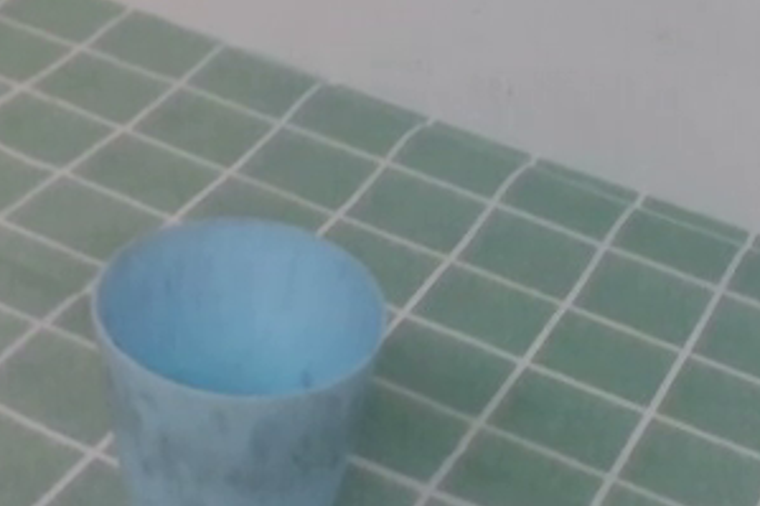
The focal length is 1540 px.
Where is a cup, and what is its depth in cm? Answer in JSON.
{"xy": [242, 329], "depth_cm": 44.5}
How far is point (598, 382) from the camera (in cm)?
54.1
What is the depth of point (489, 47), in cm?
62.1
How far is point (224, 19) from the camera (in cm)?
66.4
